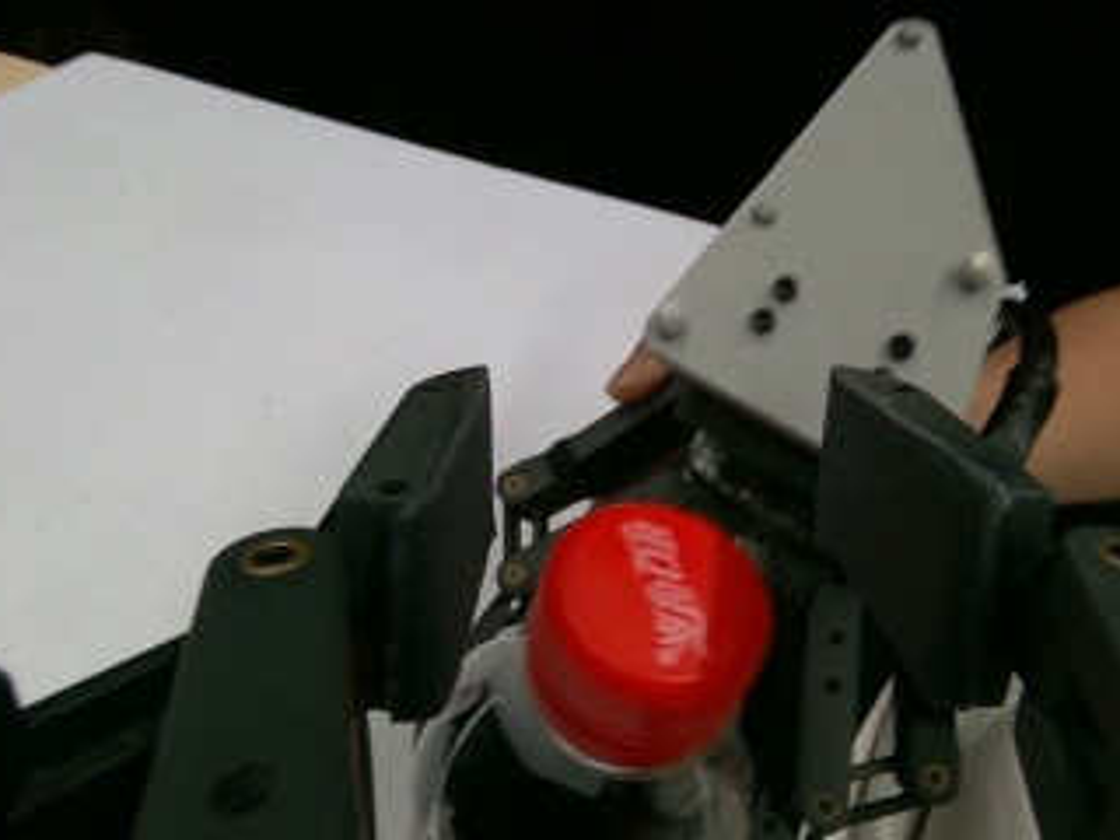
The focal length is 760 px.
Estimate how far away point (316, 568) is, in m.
0.071
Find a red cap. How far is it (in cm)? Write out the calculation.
Position in the image: (652, 614)
Opposite edges: (540, 585), (746, 688)
Span in pixels = √((746 − 540)² + (688 − 585)²) = 230 px
Real span ≈ 3.0 cm
Distance = focal length × real span ÷ span in pixels = 760 × 3.0 ÷ 230 = 9.9 cm
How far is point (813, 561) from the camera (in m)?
0.172
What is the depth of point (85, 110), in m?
0.457
